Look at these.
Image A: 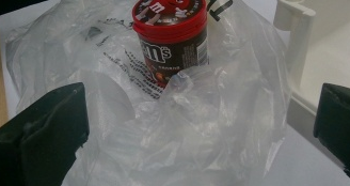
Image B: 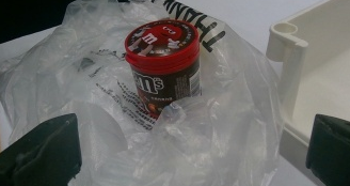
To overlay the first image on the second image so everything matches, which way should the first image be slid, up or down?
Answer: down
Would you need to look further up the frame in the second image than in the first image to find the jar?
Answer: no
